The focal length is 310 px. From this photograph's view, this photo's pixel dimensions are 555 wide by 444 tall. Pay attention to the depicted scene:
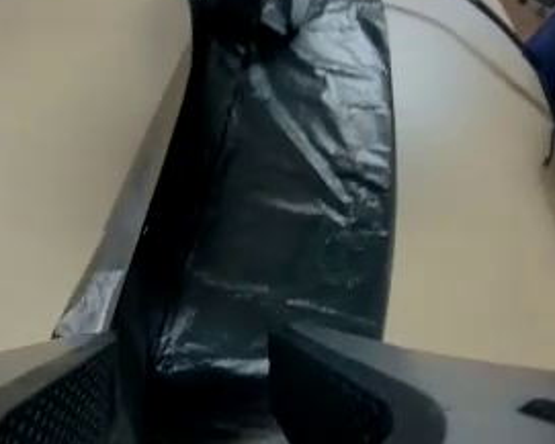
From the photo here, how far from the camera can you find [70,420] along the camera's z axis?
60mm

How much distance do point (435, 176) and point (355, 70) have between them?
0.095 metres

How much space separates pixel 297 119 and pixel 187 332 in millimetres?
145

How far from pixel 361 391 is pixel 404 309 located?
125 millimetres

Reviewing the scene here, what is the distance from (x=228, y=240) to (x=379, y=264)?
8.6cm

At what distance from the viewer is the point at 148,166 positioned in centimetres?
17.8

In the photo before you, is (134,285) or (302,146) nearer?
(134,285)

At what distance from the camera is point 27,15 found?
209 mm

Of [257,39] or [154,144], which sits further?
[257,39]

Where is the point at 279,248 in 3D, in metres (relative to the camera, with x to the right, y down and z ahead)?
(0.001, 0.015, 0.173)

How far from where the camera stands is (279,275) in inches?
6.58

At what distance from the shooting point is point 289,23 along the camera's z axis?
217 millimetres

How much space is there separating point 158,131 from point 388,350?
0.177 metres

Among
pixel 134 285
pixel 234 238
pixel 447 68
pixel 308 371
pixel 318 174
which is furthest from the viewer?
pixel 447 68

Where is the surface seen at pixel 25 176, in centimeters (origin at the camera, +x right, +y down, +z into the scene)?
(-17.1, -2.7, 16.5)

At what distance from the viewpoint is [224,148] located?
184 mm

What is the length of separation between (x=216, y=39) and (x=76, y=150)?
0.137 m

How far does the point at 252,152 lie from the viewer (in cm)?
18.7

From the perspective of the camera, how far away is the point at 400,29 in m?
0.246

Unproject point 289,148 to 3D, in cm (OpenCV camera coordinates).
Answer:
(0.9, -4.5, 19.2)

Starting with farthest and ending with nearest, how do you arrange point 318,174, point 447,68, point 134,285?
1. point 447,68
2. point 318,174
3. point 134,285

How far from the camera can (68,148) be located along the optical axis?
175 mm
